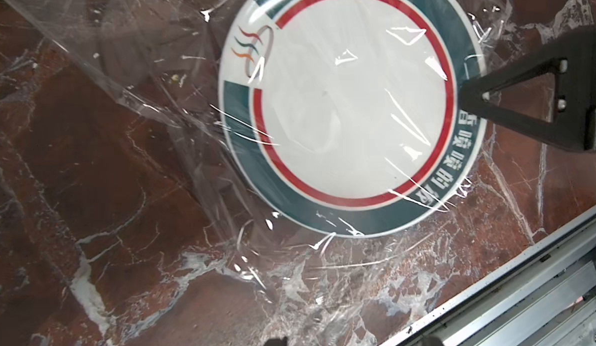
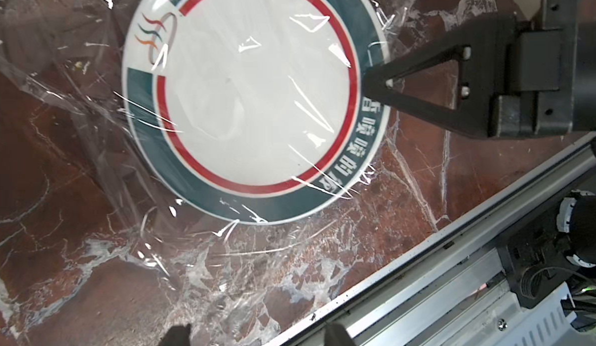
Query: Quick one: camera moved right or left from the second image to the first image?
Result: left
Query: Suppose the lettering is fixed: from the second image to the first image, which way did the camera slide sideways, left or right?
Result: left
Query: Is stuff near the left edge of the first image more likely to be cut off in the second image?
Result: yes
